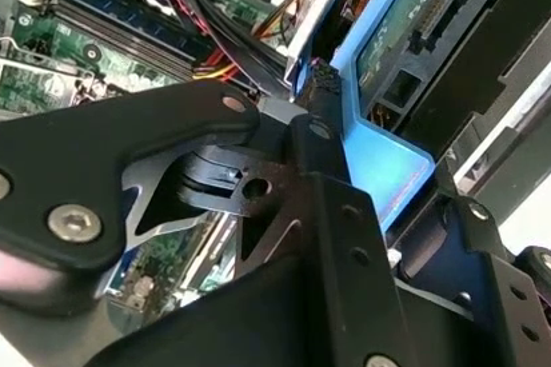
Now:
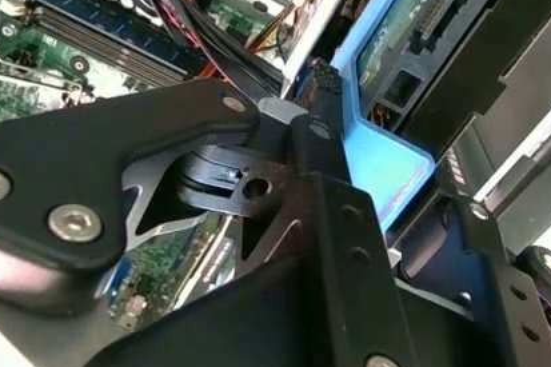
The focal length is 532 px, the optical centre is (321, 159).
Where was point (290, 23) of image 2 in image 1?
[292, 12]
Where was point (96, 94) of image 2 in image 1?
[107, 81]
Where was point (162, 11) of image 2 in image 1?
[172, 0]
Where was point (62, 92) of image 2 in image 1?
[75, 79]
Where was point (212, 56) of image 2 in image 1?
[220, 42]
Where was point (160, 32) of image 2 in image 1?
[169, 22]
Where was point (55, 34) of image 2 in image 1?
[69, 23]
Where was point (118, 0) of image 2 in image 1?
out of view
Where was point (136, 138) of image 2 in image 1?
on the gripper
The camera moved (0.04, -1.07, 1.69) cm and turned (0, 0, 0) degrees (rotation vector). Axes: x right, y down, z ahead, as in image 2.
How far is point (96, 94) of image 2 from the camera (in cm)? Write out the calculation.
In image 1: (107, 81)
Lens distortion: small
Without the rotation = (107, 81) rotated by (0, 0, 0) degrees = (107, 81)
Parallax in y = 81 - 94 = -13 px
Pixels from centre = 81 - 159 = -78 px
Depth = (focal length * move down - pixels from centre * move ahead) / parallax = (532 * (-1.07) - (-78) * 1.69) / (-13) = (-569.24 - (-131.82)) / (-13) = -437.42 / (-13) = 33.6 cm
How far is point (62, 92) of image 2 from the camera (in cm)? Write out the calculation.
In image 1: (75, 79)
Lens distortion: small
Without the rotation = (75, 79) rotated by (0, 0, 0) degrees = (75, 79)
Parallax in x = 75 - 62 = 13 px
Pixels from centre = 75 - 321 = -246 px
Depth = (focal length * move right - pixels from centre * move ahead) / parallax = (532 * 0.04 - (-246) * 1.69) / 13 = (21.28 - (-415.74)) / 13 = 437.02 / 13 = 33.6 cm
